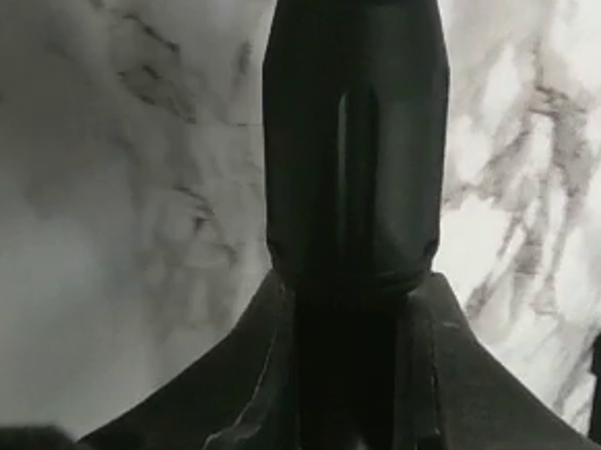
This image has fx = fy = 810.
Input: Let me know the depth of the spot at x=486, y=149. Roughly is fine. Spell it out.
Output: twenty-two centimetres
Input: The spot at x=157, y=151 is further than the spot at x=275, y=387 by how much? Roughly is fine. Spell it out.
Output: five centimetres
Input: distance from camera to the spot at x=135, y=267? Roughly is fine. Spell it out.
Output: sixteen centimetres
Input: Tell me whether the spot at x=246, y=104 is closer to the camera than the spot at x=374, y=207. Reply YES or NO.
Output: NO
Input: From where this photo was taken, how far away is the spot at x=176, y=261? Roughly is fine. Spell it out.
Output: seventeen centimetres
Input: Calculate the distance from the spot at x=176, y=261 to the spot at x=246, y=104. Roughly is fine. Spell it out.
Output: four centimetres
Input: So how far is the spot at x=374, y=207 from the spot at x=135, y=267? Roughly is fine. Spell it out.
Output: seven centimetres
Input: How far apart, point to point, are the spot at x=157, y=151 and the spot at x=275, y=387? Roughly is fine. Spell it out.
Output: seven centimetres
